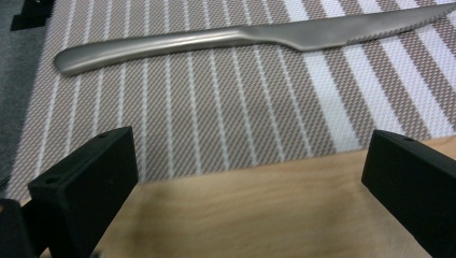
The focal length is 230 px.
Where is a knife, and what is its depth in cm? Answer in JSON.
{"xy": [312, 34], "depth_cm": 13.1}
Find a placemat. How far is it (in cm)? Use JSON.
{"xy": [234, 108], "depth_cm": 12.0}
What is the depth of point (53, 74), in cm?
13.4
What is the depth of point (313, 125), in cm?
11.4
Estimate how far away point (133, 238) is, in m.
0.097
